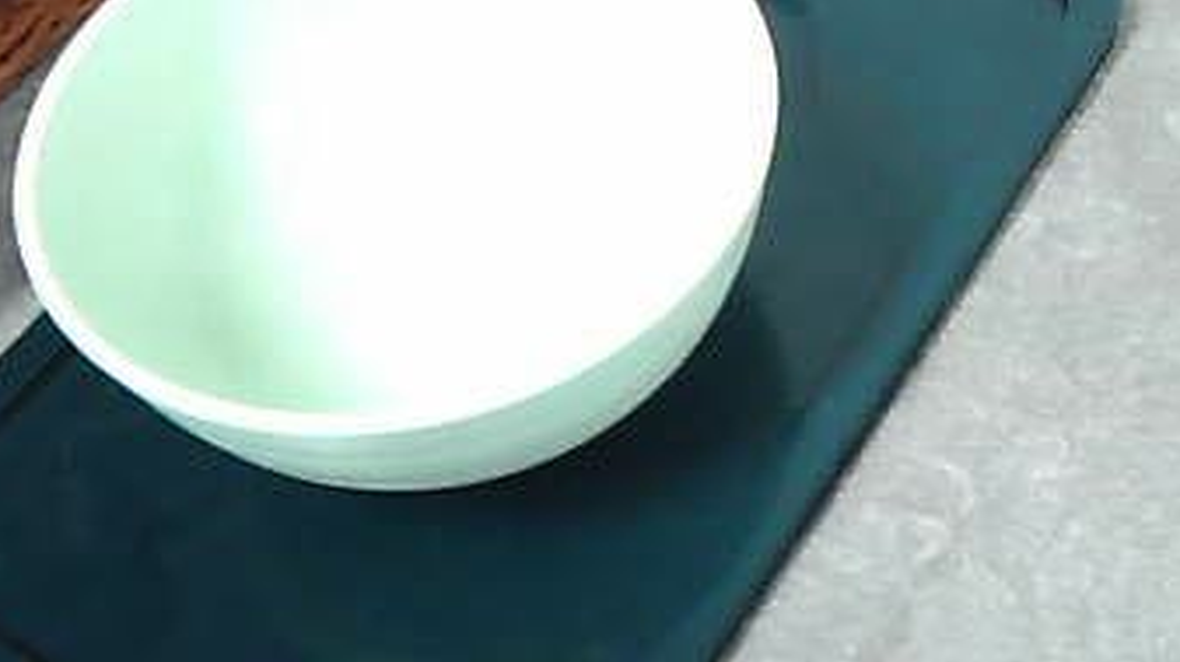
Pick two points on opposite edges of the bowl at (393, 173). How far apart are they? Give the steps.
True size ≈ 12.9 cm
Edge pixels: (63, 49), (734, 273)
Size in the image = √((734 - 63)² + (273 - 49)²) = 707 px
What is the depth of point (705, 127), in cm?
29.8
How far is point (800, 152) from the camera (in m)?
0.344
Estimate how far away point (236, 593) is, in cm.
30.0
